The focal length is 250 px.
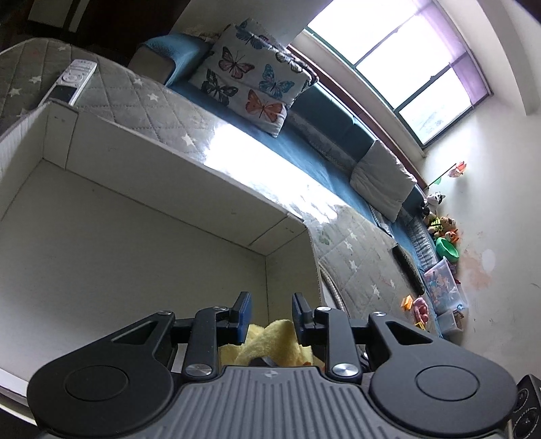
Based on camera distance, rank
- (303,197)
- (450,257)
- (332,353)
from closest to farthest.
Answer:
1. (332,353)
2. (303,197)
3. (450,257)

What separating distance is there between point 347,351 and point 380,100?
2.733 metres

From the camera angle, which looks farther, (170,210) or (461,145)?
(461,145)

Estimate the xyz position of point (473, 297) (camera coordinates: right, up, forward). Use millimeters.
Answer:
(1680, -506, 1560)

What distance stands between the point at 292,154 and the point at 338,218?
40.64 inches

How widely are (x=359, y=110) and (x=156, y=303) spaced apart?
7.514ft

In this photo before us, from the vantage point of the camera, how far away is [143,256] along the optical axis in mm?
188

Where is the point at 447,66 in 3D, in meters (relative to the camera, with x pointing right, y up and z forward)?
(1.926, 1.890, 1.769)

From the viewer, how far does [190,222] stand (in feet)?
0.768

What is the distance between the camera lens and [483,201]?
68.25 inches

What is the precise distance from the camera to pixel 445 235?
1.952 m

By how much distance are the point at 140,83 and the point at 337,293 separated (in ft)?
1.493

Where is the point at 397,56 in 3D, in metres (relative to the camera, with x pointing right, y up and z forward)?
(1.281, 1.862, 1.848)

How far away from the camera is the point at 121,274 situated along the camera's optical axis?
6.57 inches

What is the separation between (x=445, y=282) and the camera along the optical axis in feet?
5.349

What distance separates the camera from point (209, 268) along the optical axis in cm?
22.7

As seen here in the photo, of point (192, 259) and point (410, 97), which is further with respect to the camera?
point (410, 97)

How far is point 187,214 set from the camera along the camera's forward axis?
226 mm

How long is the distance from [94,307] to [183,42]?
1.252 m

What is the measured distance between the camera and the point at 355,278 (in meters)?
0.406

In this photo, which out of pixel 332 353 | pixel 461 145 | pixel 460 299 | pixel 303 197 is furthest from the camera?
pixel 461 145

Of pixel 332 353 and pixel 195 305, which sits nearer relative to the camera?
pixel 332 353

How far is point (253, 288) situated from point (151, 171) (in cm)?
14.9
